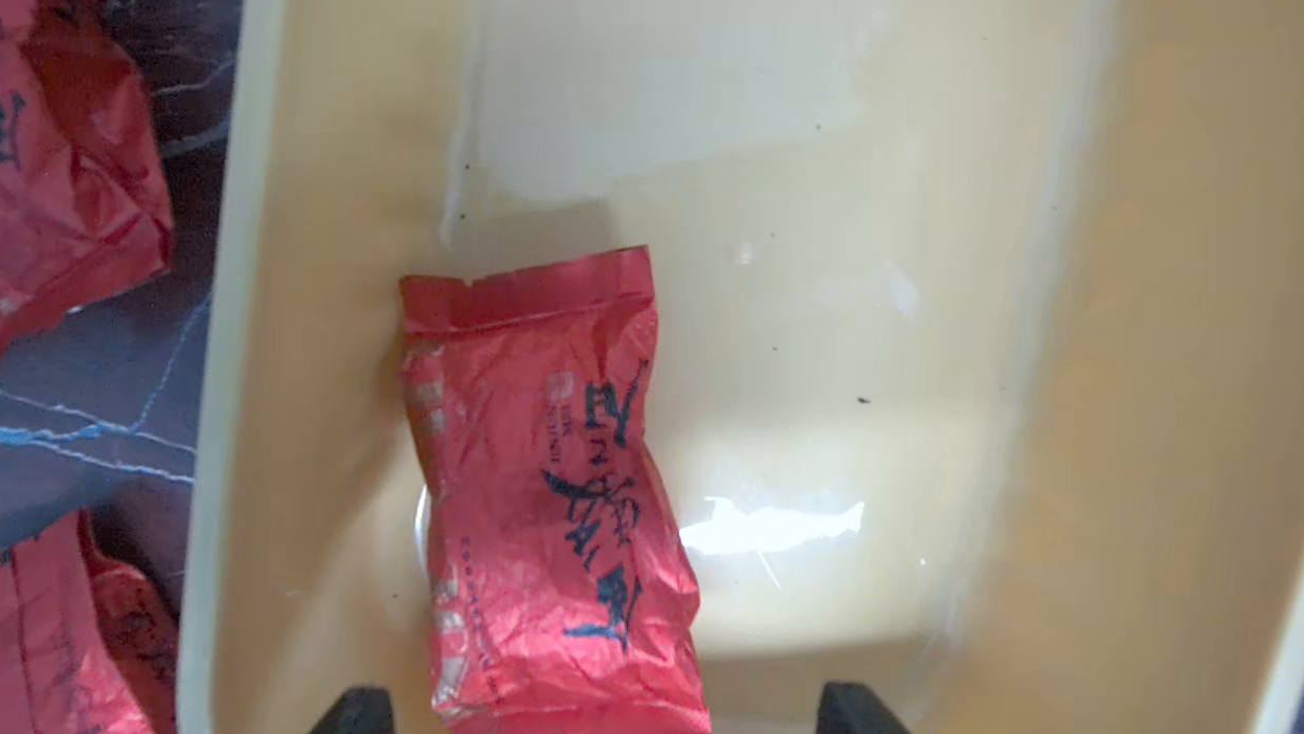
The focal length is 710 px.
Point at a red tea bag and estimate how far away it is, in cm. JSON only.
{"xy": [566, 682], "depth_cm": 13.7}
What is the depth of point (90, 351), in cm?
17.0
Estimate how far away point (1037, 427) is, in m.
0.154
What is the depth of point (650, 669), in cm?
13.6
